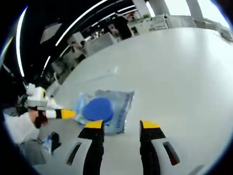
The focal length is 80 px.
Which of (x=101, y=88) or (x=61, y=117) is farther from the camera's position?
(x=101, y=88)

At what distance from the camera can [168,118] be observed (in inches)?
4.49

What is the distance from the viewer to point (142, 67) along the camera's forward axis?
253mm

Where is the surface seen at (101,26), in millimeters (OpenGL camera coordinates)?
(-666, 2511, -2458)

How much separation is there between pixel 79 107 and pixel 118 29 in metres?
2.762

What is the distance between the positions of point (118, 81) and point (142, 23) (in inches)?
115.60

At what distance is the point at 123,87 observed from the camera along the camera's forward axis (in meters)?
0.232

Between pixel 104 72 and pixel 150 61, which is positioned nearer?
pixel 150 61

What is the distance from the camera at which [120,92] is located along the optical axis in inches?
8.00

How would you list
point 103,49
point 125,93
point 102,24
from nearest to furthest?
point 125,93
point 103,49
point 102,24

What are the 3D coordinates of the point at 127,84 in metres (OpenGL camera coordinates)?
(0.034, 0.008, -0.231)

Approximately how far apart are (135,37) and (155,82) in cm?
64.0

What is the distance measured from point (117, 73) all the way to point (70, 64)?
463.4cm

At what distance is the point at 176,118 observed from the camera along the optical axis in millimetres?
105

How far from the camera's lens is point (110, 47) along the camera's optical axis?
701 millimetres

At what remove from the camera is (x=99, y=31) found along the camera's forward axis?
265.8 cm

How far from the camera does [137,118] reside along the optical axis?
148mm

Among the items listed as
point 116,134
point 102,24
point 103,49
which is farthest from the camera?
point 102,24

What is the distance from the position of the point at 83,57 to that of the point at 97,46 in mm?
2368

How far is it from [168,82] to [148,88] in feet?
0.183

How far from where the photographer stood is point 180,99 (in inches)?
4.82

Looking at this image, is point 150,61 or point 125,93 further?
point 150,61

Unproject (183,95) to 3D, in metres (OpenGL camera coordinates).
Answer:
(0.144, -0.018, -0.121)
